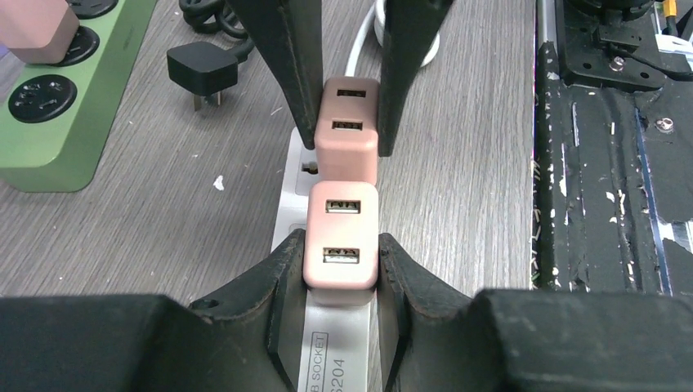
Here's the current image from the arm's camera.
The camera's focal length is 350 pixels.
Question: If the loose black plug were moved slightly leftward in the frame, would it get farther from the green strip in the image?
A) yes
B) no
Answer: B) no

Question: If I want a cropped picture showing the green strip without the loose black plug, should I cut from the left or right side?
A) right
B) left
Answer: A) right

